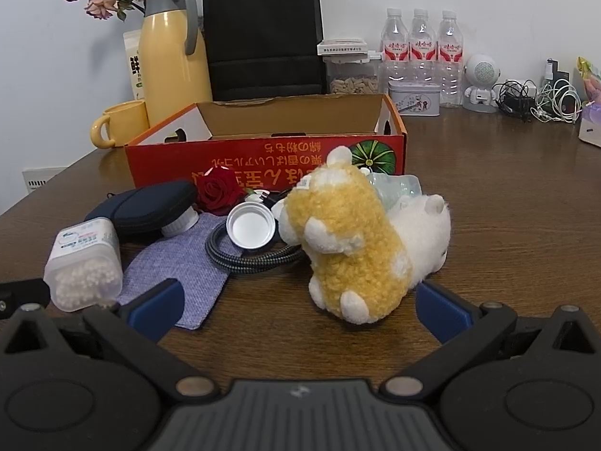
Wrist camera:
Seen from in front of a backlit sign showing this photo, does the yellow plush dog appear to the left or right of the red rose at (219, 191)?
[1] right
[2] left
[1] right
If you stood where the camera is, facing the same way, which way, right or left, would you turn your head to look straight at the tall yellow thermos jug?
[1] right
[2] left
[2] left
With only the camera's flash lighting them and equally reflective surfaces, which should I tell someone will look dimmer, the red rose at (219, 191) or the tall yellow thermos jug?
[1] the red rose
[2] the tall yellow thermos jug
[2] the tall yellow thermos jug
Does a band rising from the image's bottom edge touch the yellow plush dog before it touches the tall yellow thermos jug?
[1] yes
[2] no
[1] yes
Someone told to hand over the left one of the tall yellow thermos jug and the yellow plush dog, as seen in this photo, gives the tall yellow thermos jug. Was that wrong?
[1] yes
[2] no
[2] no
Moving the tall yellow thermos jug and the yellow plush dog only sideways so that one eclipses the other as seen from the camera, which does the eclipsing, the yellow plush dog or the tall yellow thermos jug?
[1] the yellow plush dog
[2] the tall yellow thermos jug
[1] the yellow plush dog
